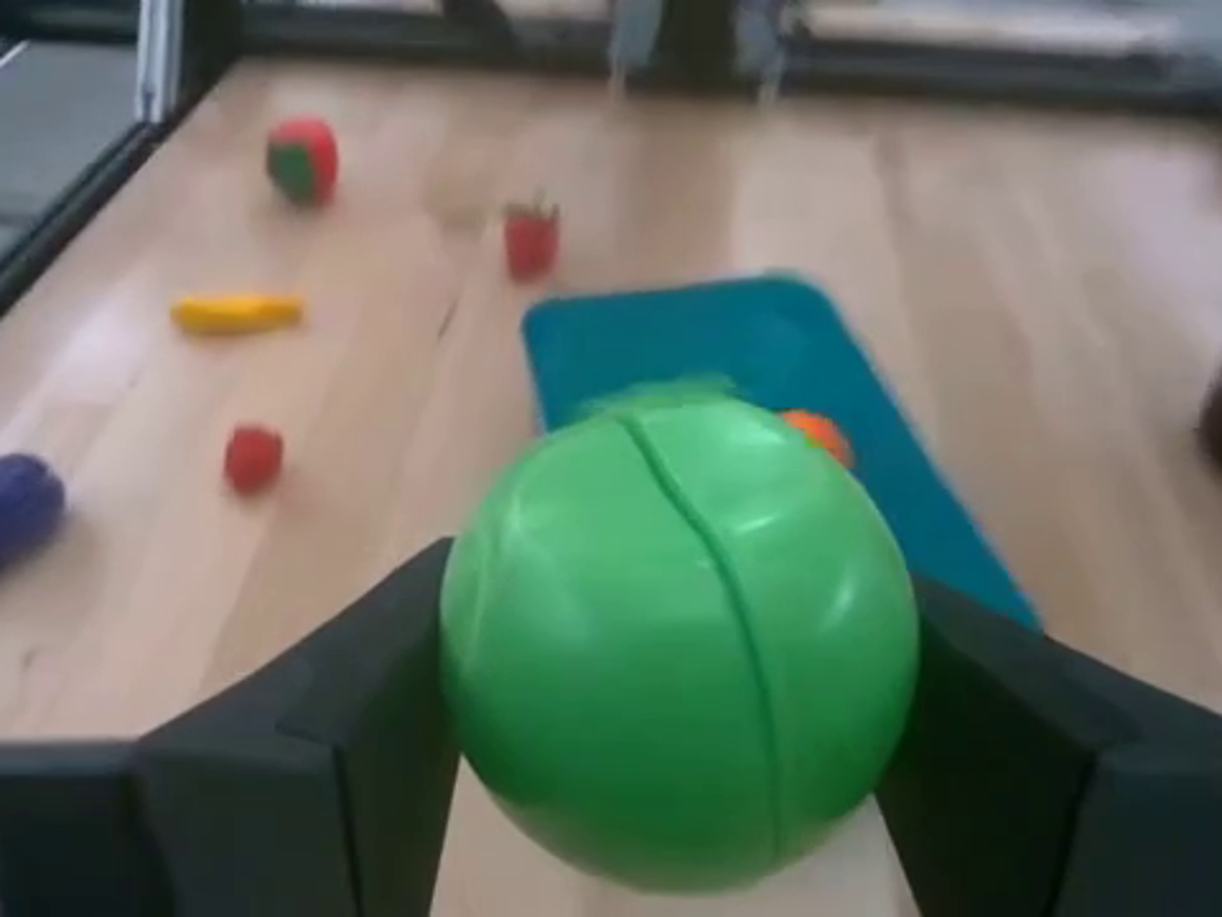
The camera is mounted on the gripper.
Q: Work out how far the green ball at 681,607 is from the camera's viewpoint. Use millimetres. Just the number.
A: 73
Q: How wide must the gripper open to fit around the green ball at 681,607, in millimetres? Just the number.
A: 48
